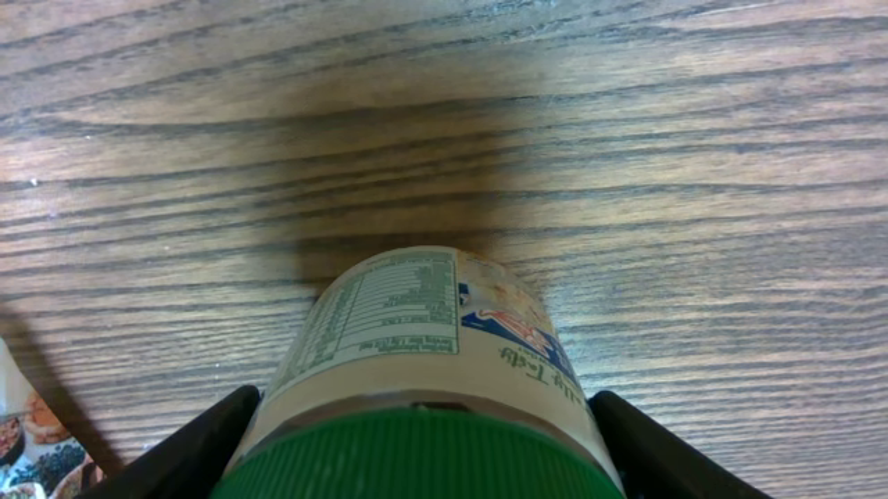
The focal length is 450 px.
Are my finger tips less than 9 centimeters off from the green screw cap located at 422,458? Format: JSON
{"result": true}
